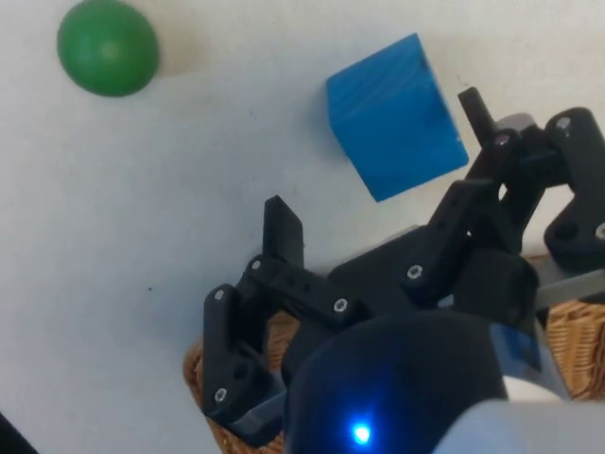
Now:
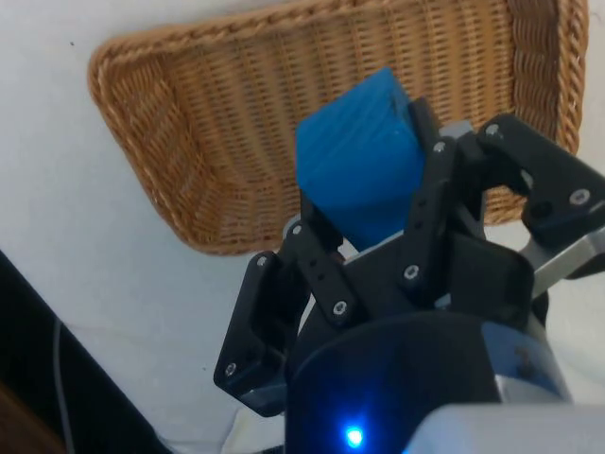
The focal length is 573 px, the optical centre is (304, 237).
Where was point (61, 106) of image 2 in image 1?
[126, 337]
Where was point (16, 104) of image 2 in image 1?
[77, 334]
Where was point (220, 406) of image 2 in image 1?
out of view
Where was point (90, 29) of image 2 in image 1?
[172, 281]
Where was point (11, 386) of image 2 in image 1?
out of view
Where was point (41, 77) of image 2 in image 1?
[110, 314]
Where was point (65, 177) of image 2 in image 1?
[116, 391]
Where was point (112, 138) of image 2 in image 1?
[174, 363]
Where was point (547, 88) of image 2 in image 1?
out of view
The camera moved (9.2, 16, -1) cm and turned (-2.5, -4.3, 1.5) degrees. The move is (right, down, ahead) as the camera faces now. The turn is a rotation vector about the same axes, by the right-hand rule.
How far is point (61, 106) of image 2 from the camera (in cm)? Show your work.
Same point in image 1: (126, 337)
Lens distortion: small
With the camera's turn undone = (126, 337) rotated by (2.5, 4.3, -1.5) degrees = (175, 314)
Shift in y = 314 − 106 = 208 px
Pixels from centre = 314 − 237 = 77 px
Depth = (focal length × move down − pixels from centre × move ahead) / shift = (573 × 16 − 77 × (-1)) / 208 = (9168 − (-77)) / 208 = 9245 / 208 = 44.4 cm
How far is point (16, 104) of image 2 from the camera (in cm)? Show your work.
Same point in image 1: (77, 334)
Lens distortion: small
With the camera's turn undone = (77, 334) rotated by (2.5, 4.3, -1.5) degrees = (129, 311)
Shift in y = 311 − 104 = 207 px
Pixels from centre = 311 − 237 = 74 px
Depth = (focal length × move down − pixels from centre × move ahead) / shift = (573 × 16 − 74 × (-1)) / 207 = (9168 − (-74)) / 207 = 9242 / 207 = 44.6 cm
